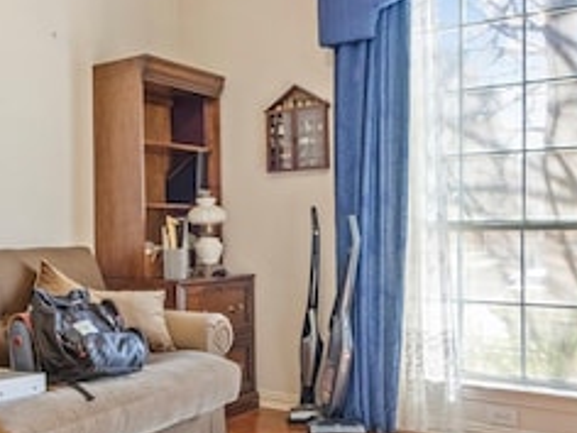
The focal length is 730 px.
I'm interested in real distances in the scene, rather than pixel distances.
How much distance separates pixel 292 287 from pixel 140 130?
1.30 metres

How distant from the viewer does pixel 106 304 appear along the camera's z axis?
3165 mm

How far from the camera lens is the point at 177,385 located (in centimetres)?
296

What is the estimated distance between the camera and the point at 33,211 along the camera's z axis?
3.69 m

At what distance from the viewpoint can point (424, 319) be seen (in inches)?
159

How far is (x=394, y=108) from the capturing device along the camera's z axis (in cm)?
406

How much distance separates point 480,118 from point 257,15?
4.76 ft

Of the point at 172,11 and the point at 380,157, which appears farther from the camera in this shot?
the point at 172,11

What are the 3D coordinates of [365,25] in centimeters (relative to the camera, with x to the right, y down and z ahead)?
(37, -102, 412)

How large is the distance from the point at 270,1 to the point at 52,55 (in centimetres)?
139

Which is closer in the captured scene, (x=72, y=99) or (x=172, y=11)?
(x=72, y=99)

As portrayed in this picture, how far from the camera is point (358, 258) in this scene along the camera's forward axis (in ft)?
13.4

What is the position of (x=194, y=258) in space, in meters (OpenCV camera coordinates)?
(-0.58, 0.25, 4.35)

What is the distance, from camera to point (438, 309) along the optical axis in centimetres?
403

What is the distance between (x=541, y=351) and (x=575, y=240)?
22.2 inches

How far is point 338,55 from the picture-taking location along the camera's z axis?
13.9 feet

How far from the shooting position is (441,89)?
411cm

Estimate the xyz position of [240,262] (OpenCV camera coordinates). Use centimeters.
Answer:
(-32, 29, 455)

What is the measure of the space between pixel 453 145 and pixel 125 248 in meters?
1.83

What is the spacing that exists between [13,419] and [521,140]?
285cm
